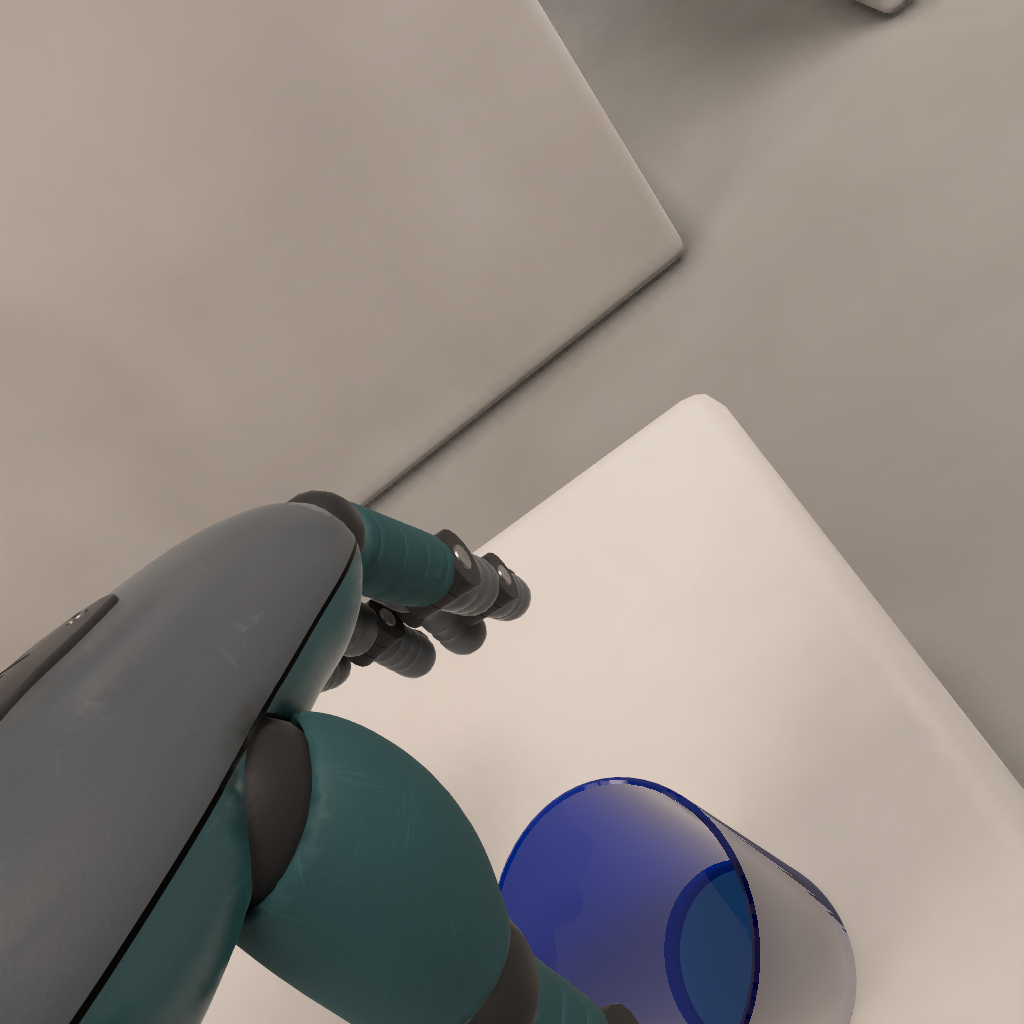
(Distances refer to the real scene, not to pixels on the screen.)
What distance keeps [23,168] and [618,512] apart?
2.421 feet

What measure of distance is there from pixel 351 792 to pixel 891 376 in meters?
0.818

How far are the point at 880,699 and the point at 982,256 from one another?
71.4 centimetres

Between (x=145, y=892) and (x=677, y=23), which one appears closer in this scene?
(x=145, y=892)

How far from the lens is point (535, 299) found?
1.020 metres

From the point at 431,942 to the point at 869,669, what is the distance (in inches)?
8.32

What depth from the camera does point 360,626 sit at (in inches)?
8.14

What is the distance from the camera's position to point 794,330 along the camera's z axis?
2.899ft

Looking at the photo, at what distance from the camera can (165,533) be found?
1.117 meters

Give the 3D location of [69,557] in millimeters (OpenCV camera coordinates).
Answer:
(-619, 64, 1099)

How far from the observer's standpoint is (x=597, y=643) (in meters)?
0.331

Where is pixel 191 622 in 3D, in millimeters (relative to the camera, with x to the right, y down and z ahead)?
(-40, 14, 98)

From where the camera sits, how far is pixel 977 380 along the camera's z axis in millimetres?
733

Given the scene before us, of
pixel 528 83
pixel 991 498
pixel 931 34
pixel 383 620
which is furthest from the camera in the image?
pixel 931 34

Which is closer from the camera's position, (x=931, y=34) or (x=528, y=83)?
(x=528, y=83)

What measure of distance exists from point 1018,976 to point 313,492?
22.0 centimetres

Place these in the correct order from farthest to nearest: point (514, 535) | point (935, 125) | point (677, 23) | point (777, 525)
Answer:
point (677, 23), point (935, 125), point (514, 535), point (777, 525)

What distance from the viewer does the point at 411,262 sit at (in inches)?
36.92

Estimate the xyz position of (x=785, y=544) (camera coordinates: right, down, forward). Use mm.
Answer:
(105, 13, 303)

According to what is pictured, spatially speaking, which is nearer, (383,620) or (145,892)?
(145,892)

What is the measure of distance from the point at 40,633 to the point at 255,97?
85.1 centimetres

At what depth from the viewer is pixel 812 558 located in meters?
0.295

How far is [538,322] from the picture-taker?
1.046m
